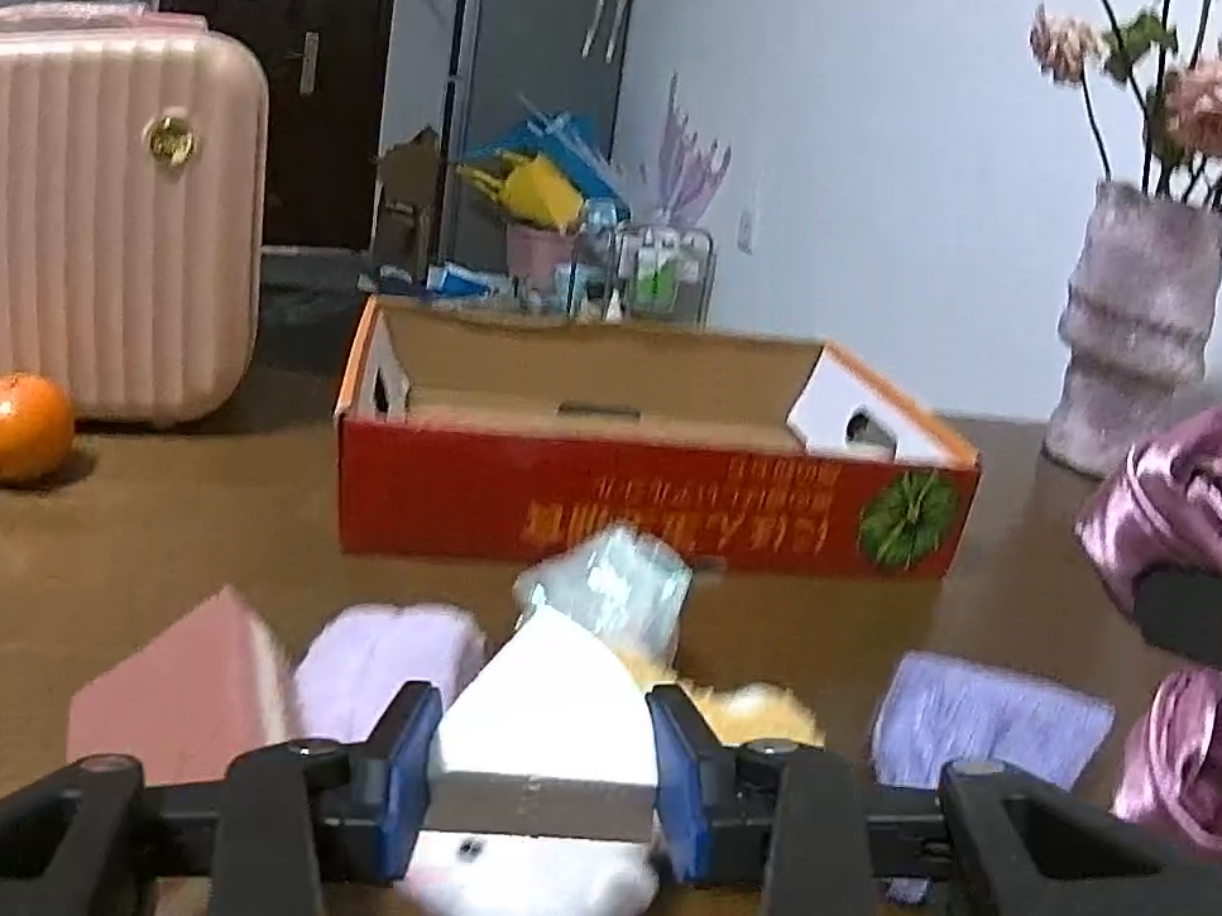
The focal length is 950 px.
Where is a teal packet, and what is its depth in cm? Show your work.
Position in the image: (616, 586)
Opposite edges: (543, 560), (681, 608)
Apparent span = √((681 − 543)² + (608 − 560)²) = 146 px
Physical span ≈ 5.5 cm
Depth = focal length × physical span / apparent span = 950 × 5.5 / 146 = 35.8 cm
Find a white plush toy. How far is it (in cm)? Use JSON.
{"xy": [541, 715], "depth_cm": 14.0}
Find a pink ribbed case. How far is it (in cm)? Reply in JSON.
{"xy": [27, 222], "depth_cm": 46.3}
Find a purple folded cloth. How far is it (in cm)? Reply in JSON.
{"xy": [995, 720], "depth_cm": 29.4}
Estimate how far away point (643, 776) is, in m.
0.13
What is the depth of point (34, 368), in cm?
49.7
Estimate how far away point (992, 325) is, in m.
1.18
